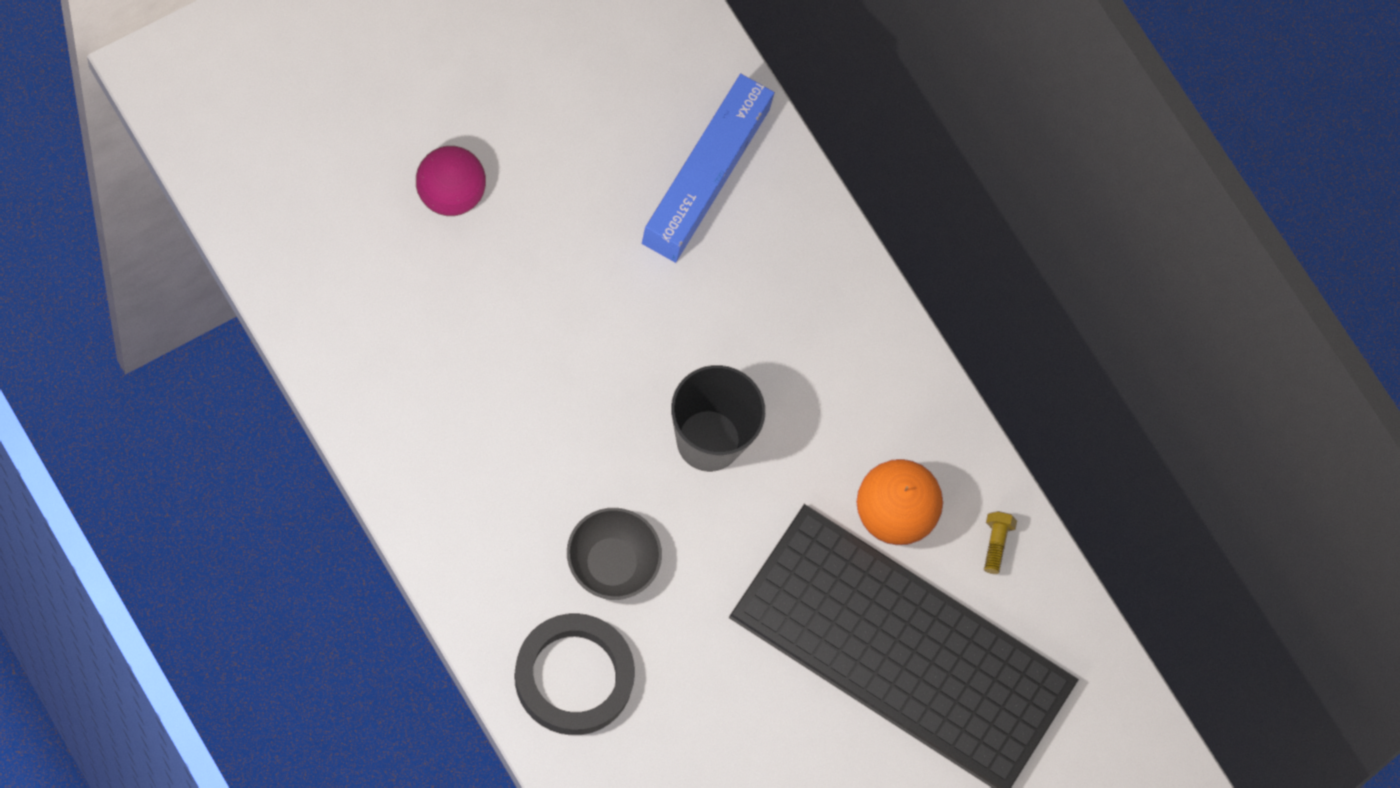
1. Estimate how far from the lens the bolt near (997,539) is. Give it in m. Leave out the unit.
3.52
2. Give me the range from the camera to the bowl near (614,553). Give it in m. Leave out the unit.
3.50
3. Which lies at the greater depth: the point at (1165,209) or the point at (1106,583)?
point at (1106,583)
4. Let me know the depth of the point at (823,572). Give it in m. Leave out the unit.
3.50
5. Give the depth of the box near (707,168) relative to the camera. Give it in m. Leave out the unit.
3.58
